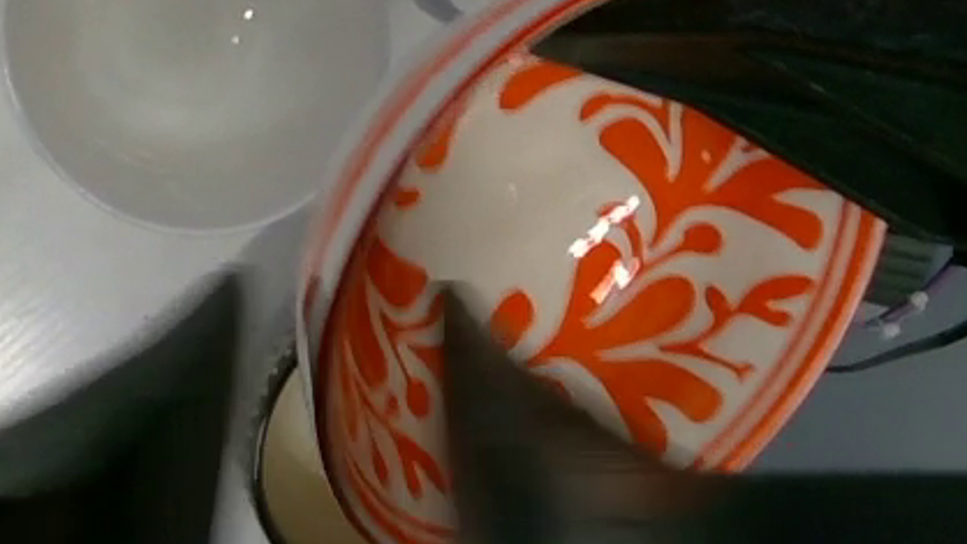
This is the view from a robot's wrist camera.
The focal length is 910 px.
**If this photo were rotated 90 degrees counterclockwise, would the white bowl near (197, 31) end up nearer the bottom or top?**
bottom

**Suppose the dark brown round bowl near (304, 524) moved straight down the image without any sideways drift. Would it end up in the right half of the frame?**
no

